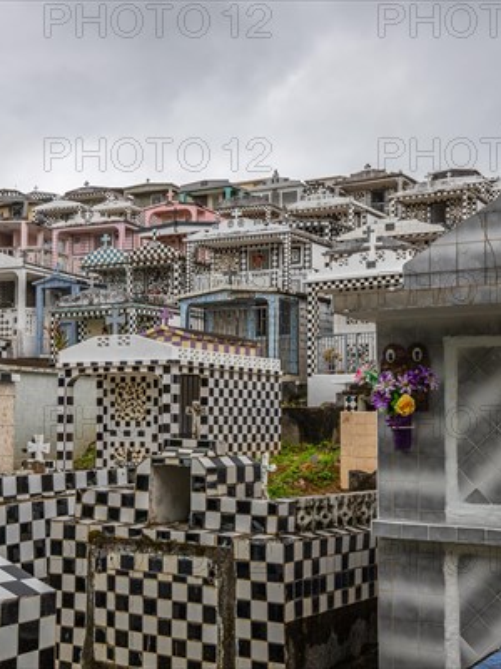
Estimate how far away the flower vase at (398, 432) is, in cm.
916.4
